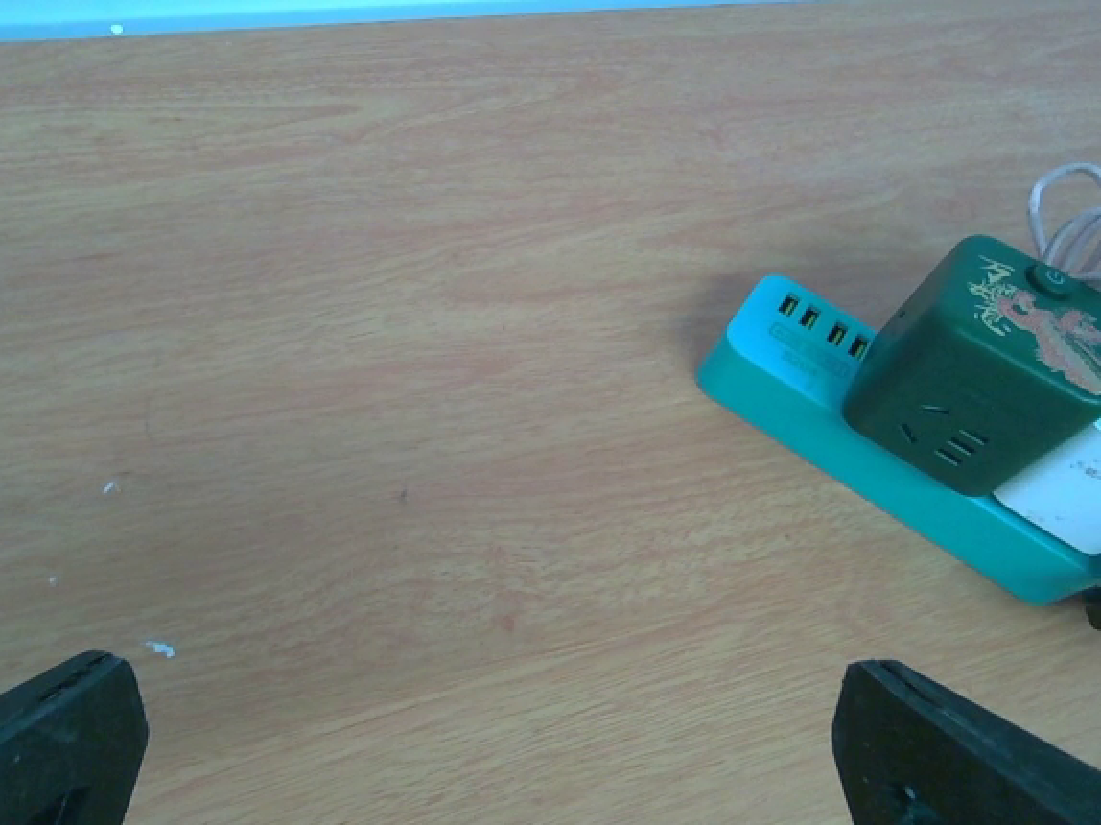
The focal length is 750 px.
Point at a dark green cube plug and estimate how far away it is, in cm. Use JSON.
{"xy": [983, 371], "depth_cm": 22.6}
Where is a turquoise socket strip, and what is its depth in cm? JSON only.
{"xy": [783, 365], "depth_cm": 28.4}
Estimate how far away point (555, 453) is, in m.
0.286
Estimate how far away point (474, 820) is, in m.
0.222
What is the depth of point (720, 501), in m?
0.285
